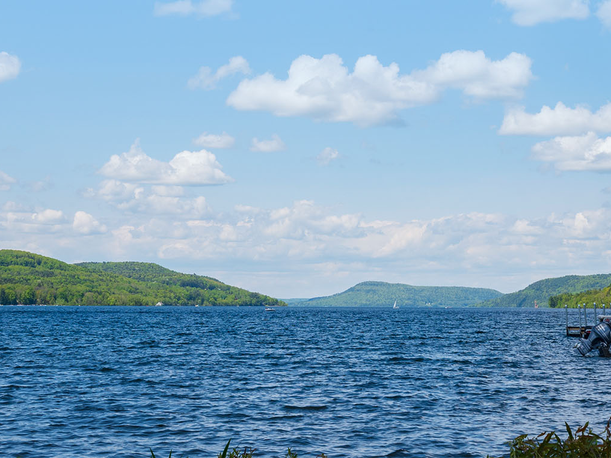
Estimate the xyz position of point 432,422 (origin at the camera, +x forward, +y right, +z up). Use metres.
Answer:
(26.40, 3.68, -5.60)

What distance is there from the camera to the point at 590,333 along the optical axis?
56.4 metres

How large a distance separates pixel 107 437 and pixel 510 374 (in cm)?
2290

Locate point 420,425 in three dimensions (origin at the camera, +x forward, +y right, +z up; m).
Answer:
(25.75, 3.25, -5.56)

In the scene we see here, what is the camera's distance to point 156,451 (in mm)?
22013

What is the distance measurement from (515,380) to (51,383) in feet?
64.3

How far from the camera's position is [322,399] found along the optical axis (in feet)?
107

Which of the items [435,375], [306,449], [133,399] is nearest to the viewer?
[306,449]

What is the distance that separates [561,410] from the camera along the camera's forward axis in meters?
28.8

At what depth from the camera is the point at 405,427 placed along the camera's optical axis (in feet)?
83.6

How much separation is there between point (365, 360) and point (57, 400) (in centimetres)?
2406

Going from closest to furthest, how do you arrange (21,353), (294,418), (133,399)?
(294,418)
(133,399)
(21,353)

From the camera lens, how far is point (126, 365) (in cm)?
4970

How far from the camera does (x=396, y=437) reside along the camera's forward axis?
23.7 m

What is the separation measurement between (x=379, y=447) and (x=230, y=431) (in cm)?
472

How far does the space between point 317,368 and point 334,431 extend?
22078 millimetres

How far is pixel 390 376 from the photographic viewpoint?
41648mm

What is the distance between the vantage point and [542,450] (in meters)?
9.37

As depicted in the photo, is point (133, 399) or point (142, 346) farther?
point (142, 346)

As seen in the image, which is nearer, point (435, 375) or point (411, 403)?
point (411, 403)

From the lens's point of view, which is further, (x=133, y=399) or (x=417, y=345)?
(x=417, y=345)

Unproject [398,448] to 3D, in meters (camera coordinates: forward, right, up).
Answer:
(22.16, 2.27, -5.32)

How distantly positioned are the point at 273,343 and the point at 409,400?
4433cm
